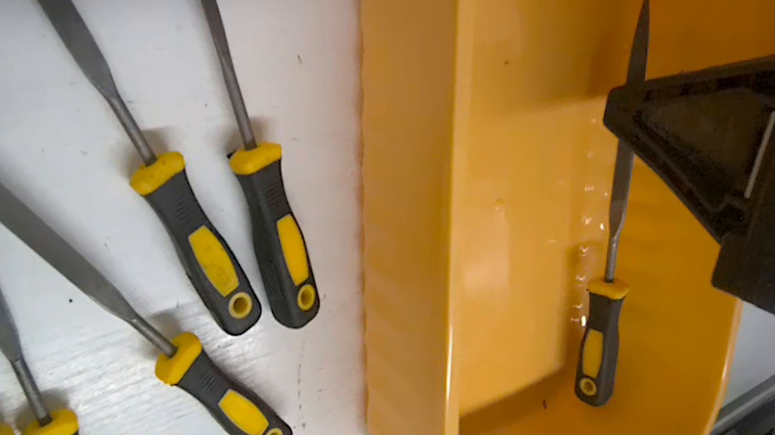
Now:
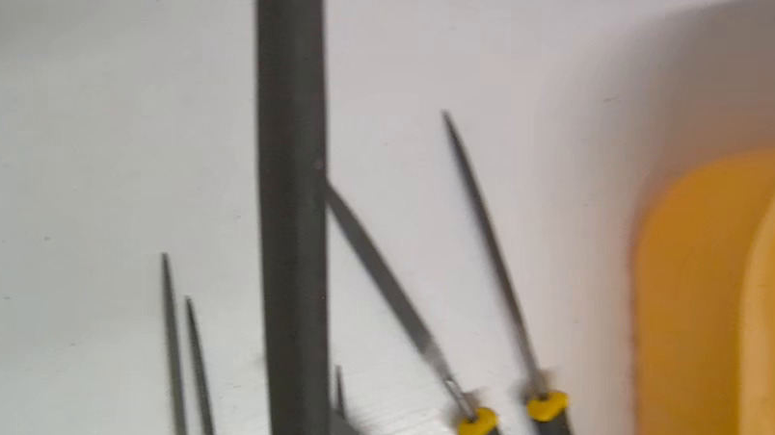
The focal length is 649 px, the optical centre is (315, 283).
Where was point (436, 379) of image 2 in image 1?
[98, 99]
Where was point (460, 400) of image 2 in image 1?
[135, 137]
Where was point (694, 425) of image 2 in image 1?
[419, 181]
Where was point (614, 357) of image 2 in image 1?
[345, 120]
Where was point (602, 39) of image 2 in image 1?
out of view
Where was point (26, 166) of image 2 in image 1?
out of view
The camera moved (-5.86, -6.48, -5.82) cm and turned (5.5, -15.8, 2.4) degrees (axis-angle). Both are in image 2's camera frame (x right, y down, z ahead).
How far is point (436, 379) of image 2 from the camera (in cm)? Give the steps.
In image 1: (98, 99)
Lens distortion: small, but non-square pixels can throw off triangulation
Depth by eye ≈ 26.0 cm
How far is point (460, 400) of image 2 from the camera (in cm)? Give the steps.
In image 1: (135, 137)
Lens distortion: small, but non-square pixels can throw off triangulation
Depth by eye ≈ 25.8 cm
